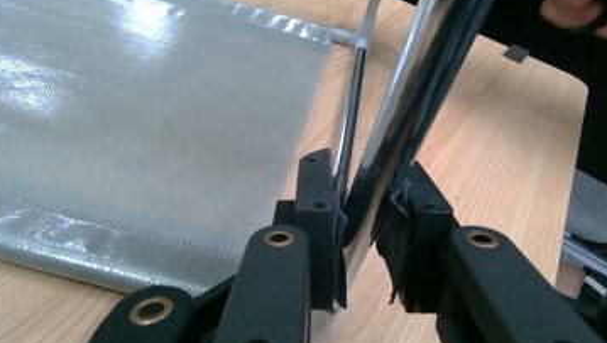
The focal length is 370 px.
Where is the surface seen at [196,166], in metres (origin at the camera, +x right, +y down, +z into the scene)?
(-0.051, -0.002, 0.180)

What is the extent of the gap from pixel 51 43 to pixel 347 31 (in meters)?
0.221

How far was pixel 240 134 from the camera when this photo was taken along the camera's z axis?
0.669ft

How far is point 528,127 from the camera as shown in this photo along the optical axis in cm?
27.9

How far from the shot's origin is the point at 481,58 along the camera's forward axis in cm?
37.1

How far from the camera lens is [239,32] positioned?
0.296 m

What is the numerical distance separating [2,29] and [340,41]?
236mm

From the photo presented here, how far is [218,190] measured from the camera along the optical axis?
6.75 inches

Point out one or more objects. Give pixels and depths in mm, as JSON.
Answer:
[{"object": "chrome tube", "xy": [410, 102], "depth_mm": 74}, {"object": "silvery fabric", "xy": [131, 102], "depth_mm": 206}]

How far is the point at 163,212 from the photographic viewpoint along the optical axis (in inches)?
6.17

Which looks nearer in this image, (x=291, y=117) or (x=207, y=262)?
(x=207, y=262)

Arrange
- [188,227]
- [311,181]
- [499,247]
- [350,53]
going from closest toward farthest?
[499,247], [311,181], [188,227], [350,53]

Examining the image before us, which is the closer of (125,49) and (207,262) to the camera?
(207,262)

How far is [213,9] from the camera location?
12.56 inches

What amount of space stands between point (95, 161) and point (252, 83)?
111mm

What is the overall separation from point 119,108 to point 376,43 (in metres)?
0.233

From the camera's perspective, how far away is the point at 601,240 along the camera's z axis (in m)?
1.235

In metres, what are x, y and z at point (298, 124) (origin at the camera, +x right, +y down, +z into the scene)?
(-0.003, -0.028, 0.222)
